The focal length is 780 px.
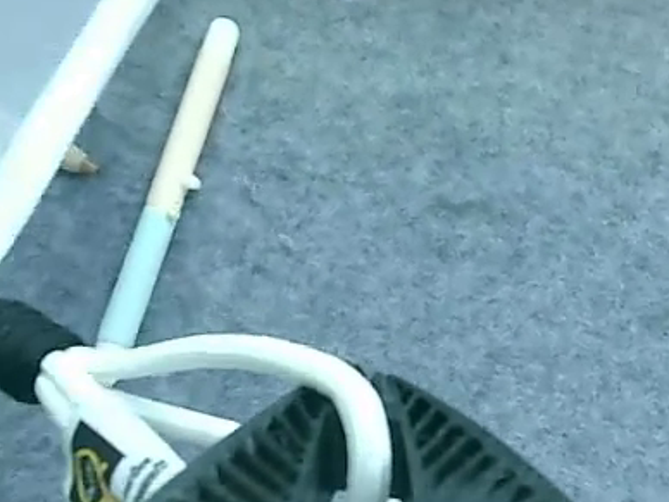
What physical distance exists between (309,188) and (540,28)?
0.12m

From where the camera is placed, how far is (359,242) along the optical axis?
0.29 m

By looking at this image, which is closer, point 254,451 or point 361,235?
point 254,451

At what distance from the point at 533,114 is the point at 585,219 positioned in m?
0.05

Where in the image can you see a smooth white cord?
(219,349)

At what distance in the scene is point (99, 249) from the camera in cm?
28.6

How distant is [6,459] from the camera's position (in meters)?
0.27

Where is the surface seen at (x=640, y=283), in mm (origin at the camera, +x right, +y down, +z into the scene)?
(118, 13, 291)

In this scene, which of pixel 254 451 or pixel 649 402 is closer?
pixel 254 451

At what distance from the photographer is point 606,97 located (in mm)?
308

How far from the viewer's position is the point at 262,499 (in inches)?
3.88

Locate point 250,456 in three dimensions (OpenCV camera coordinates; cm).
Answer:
(-1.1, 2.8, 10.7)

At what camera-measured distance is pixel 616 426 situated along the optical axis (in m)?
0.28

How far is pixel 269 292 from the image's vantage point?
284 millimetres

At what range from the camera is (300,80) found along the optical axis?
0.30 metres

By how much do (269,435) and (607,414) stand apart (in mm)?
203

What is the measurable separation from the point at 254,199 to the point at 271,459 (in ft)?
0.63
